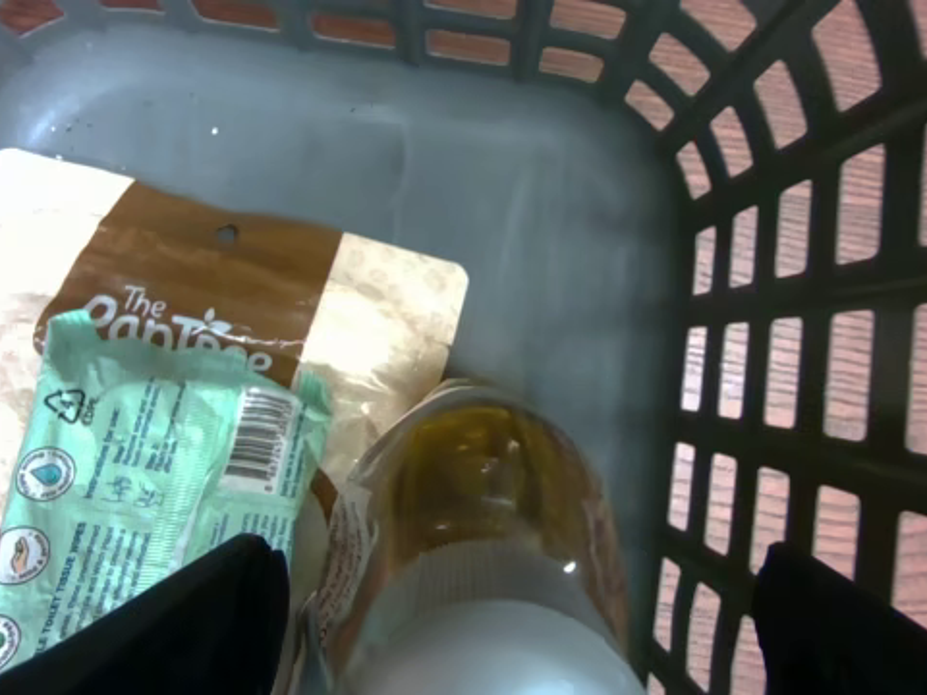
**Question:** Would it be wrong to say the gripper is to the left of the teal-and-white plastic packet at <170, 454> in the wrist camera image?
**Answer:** Yes.

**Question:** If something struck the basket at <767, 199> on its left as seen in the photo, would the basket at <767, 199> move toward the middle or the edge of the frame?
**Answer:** The edge.

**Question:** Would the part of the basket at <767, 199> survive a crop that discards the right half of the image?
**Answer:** No.

